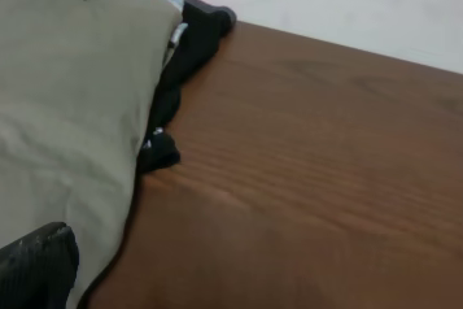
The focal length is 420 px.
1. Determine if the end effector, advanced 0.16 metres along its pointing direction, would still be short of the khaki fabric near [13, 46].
Yes.
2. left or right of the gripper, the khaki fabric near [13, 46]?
Left.
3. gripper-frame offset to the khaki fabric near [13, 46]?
Left by 0.224 metres; down by 0.046 metres; forward by 0.263 metres.
